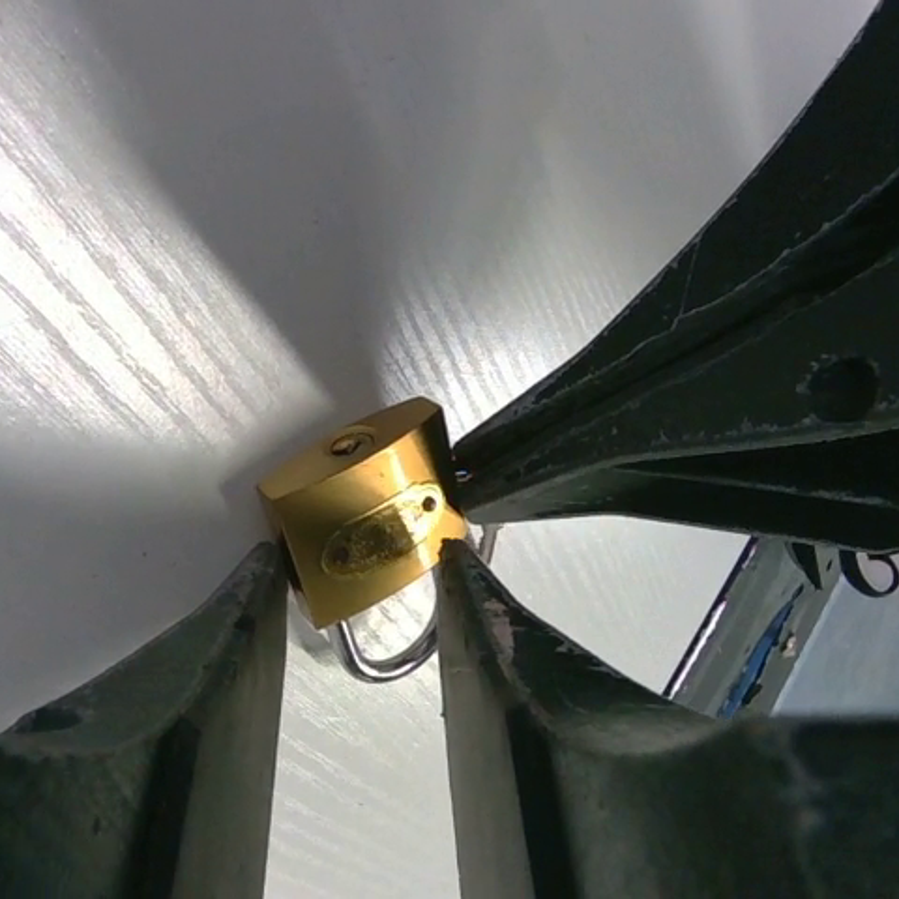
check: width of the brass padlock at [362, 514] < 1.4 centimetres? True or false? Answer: false
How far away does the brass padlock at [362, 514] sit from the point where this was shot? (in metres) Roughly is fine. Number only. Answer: 0.14
